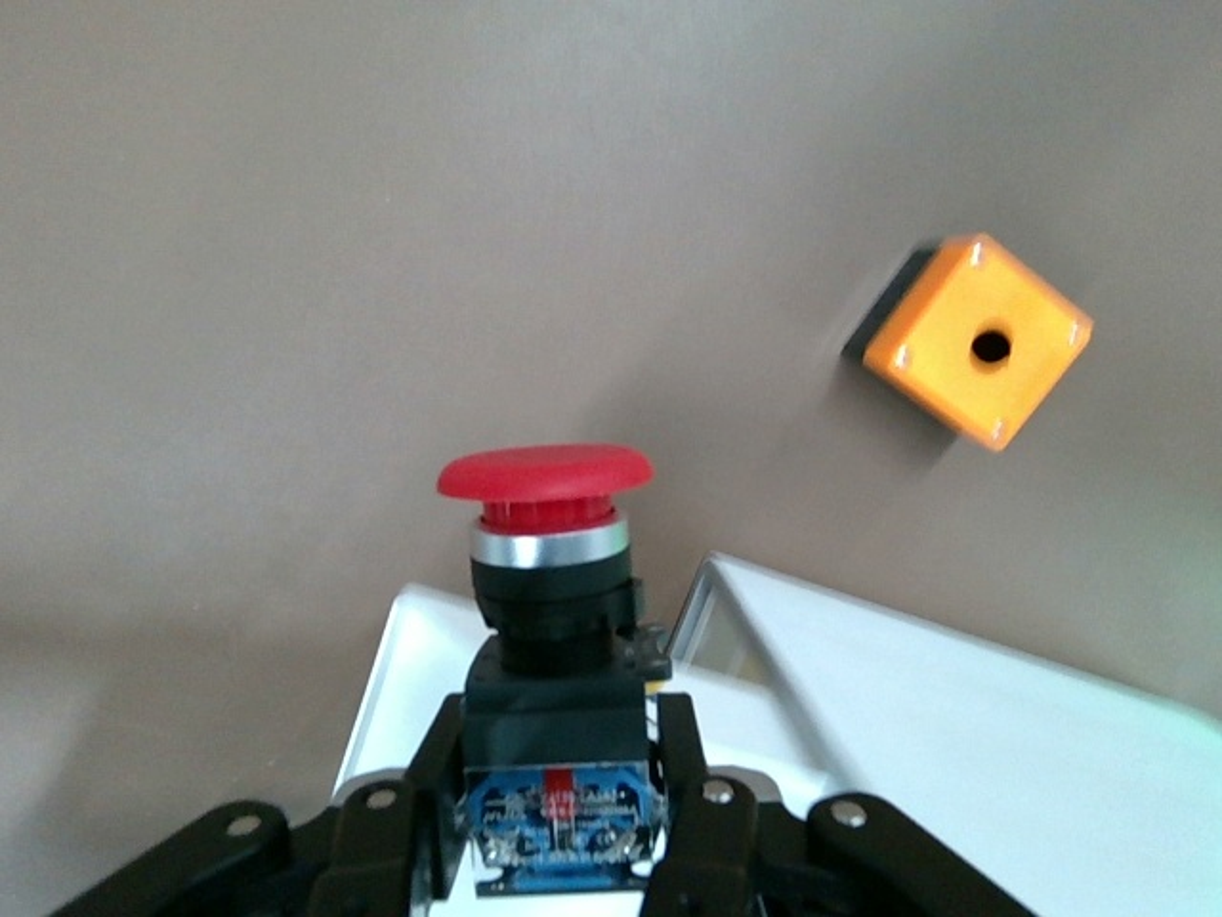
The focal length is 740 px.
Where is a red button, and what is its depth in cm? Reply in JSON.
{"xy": [531, 488], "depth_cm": 13.1}
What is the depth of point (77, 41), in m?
0.353
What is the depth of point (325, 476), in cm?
41.2
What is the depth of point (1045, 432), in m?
0.436
